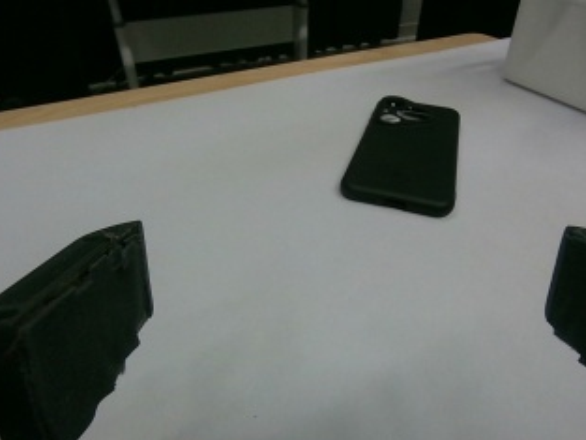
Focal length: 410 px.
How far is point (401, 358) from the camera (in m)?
0.183
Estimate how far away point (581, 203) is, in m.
0.282
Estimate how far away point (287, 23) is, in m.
1.729
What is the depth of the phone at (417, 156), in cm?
30.2
